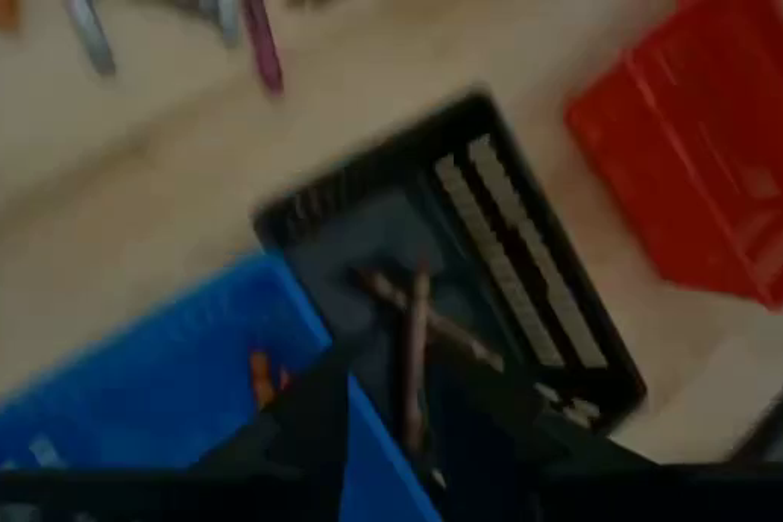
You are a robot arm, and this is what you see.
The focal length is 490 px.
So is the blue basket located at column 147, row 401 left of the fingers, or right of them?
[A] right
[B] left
B
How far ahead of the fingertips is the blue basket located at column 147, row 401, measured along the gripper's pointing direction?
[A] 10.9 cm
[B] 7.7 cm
B
